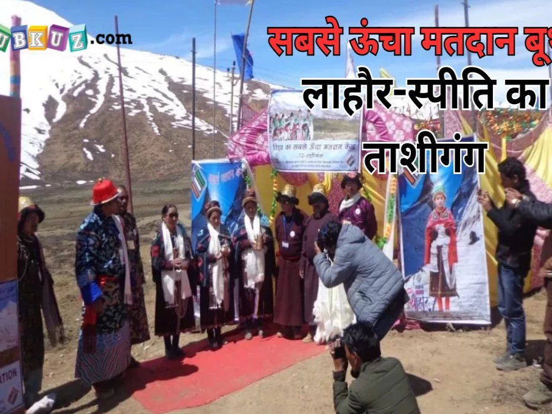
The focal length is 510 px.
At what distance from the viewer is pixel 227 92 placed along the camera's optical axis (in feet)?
225

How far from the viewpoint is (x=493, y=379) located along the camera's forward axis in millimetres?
4060

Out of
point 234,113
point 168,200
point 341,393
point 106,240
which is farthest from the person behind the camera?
point 234,113

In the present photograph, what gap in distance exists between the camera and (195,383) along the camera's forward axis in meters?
4.44

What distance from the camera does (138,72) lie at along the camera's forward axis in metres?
72.9

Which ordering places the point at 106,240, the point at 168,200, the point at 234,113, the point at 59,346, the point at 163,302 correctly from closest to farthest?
the point at 106,240
the point at 163,302
the point at 59,346
the point at 168,200
the point at 234,113

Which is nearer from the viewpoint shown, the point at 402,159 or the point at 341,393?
the point at 341,393

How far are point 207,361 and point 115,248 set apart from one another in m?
1.57

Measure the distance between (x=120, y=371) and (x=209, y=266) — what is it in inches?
53.4

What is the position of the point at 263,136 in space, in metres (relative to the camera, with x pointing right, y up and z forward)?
(-0.14, 0.81, 5.86)

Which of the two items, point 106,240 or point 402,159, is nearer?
point 106,240

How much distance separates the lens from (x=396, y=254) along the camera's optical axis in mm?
5523

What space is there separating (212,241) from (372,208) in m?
1.64

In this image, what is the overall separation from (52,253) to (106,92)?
4822 cm

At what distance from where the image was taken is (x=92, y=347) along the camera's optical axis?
395 cm

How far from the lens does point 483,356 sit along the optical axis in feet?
15.0

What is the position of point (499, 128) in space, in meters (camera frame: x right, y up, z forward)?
(3.49, 1.22, 7.90)

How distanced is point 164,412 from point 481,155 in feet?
13.0

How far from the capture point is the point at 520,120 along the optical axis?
784 cm

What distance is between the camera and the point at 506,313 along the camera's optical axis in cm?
411

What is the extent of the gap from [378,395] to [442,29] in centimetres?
632

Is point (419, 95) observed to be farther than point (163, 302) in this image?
Yes

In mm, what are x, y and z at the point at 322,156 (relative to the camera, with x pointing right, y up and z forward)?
(504, 546, 5475)
